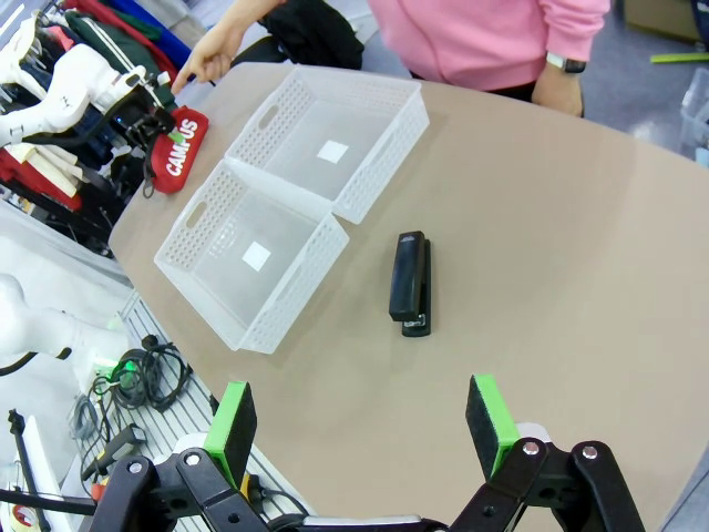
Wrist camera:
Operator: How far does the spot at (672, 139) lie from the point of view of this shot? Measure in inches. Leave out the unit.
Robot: 47.0
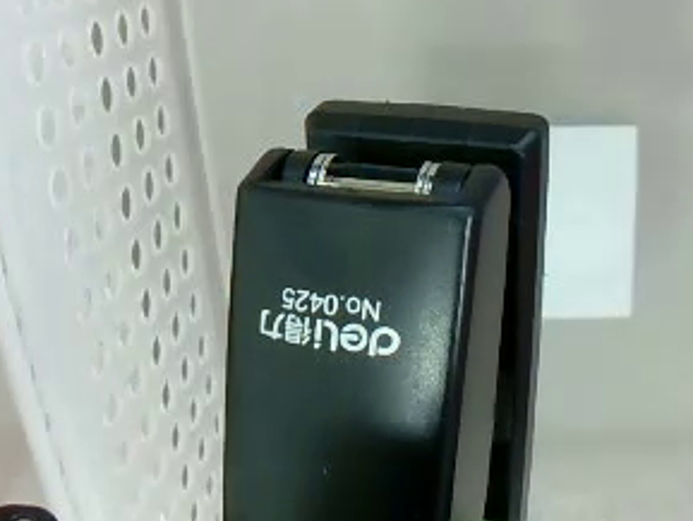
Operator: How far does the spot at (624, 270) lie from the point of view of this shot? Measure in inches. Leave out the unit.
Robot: 8.2
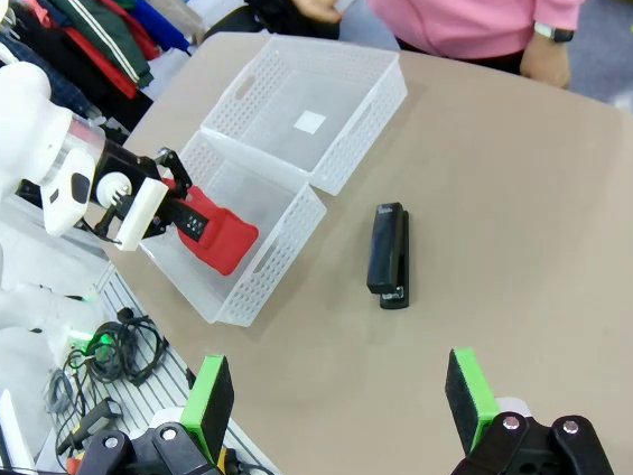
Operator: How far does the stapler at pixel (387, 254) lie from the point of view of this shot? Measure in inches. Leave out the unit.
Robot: 16.5
